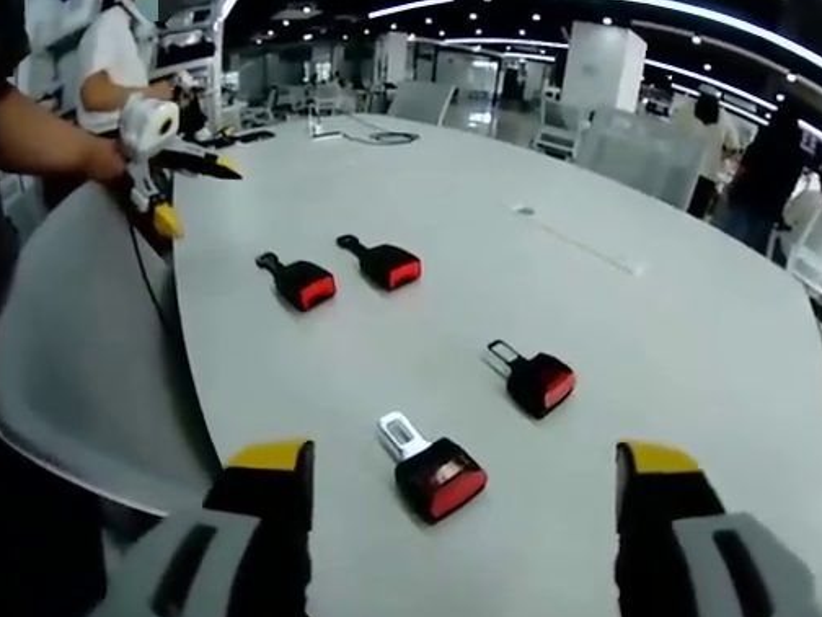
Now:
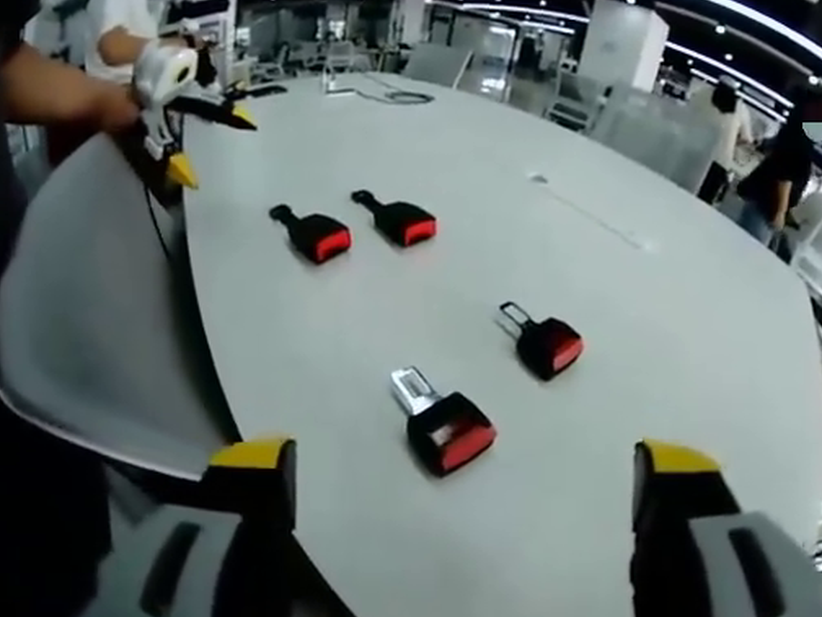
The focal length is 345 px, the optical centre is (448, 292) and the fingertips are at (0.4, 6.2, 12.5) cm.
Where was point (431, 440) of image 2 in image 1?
[420, 487]
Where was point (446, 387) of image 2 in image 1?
[433, 433]
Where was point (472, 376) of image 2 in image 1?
[461, 419]
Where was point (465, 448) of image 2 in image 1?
[455, 493]
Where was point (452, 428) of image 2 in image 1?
[441, 474]
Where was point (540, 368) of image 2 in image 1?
[532, 406]
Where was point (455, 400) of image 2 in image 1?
[443, 445]
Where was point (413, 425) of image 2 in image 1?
[401, 472]
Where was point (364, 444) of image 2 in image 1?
[353, 493]
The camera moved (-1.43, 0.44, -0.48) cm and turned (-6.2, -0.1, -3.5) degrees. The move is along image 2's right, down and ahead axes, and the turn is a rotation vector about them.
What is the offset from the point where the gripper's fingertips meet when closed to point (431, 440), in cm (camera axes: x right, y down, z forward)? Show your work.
Match in image 1: (420, 487)
Lens distortion: too large to triangulate
Depth ≈ 21.0 cm
Right of the camera ≈ -1.1 cm
Down from the camera ≈ 9.6 cm
From the fingertips = (right, down, depth) - fingertips = (-1.1, 9.6, 21.0) - (0.4, 6.2, 12.5) = (-1.5, 3.4, 8.5) cm
Between the fingers? no
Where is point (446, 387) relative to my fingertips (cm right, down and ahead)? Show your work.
Match in image 1: (433, 433)
Lens distortion: small
With the camera's turn undone = (433, 433) rotated by (6.2, 0.1, 3.5) degrees = (427, 390)
Parallax in x = 427 - 446 = -19 px
Pixels from centre = 427 - 448 = -21 px
Depth = (focal length · move right - pixels from centre · move ahead) / parallax = (345 · (-1.43) - (-21) · (-0.48)) / (-19) = (-493.35 - 10.08) / (-19) = -503.43 / (-19) = 26.5 cm
Right of the camera ≈ -0.2 cm
Down from the camera ≈ 7.5 cm
From the fingertips = (right, down, depth) - fingertips = (-0.2, 7.5, 26.5) - (0.4, 6.2, 12.5) = (-0.6, 1.3, 14.0) cm
Between the fingers? no
